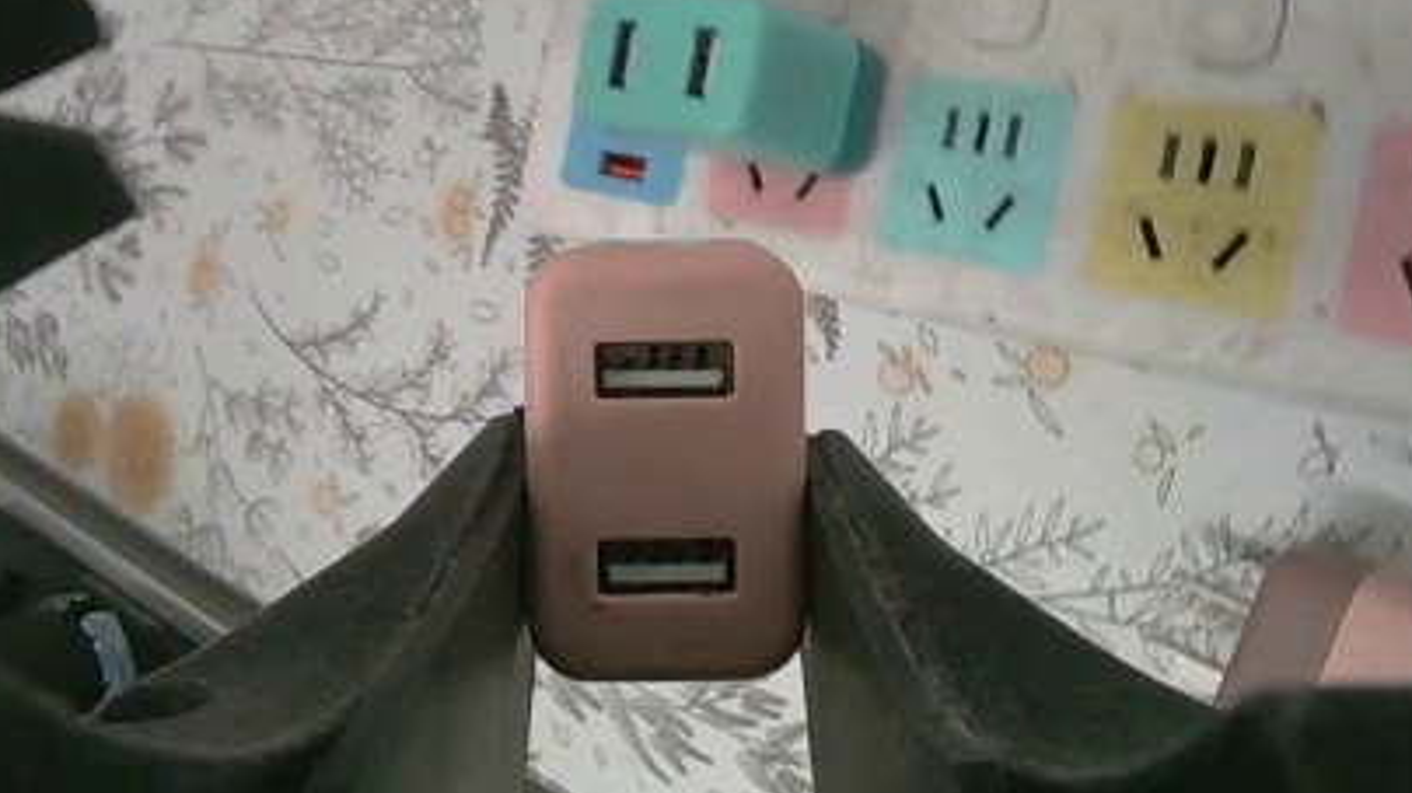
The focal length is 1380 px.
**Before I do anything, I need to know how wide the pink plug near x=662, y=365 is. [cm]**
Just about 2.5 cm.

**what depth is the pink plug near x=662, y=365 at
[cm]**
Approximately 12.6 cm.

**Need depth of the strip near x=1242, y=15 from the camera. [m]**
Depth: 0.229 m.

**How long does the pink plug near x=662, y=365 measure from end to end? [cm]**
That's around 3.9 cm.

